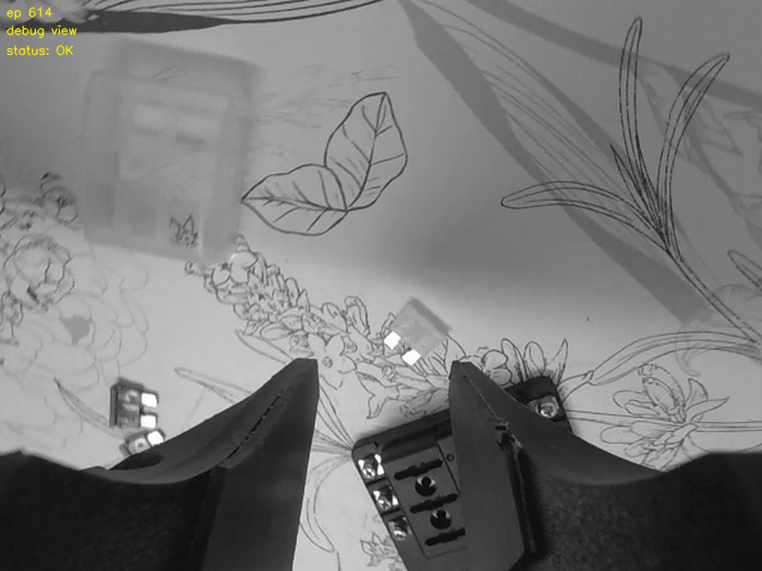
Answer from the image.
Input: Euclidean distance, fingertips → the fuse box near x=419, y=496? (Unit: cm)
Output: 6.7 centimeters.
